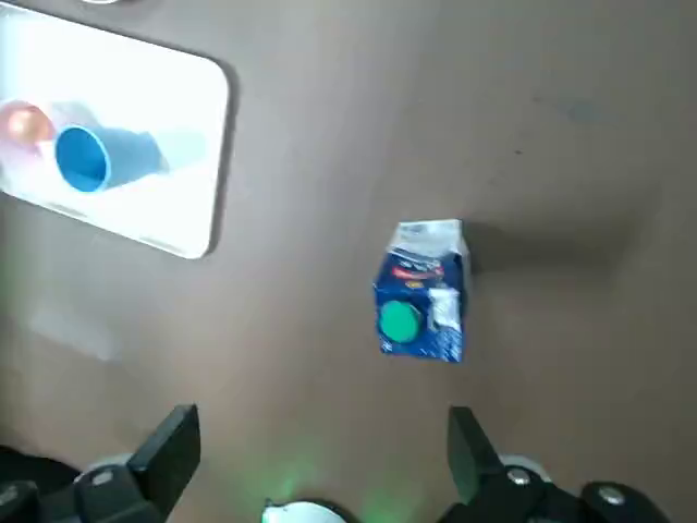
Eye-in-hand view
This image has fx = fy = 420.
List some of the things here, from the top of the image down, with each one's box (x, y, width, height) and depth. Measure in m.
- white tray: [0, 2, 229, 256]; 0.533 m
- pink cup: [0, 99, 94, 70]; 0.573 m
- blue plastic cup: [54, 125, 108, 68]; 0.538 m
- blue milk carton: [374, 220, 95, 142]; 0.310 m

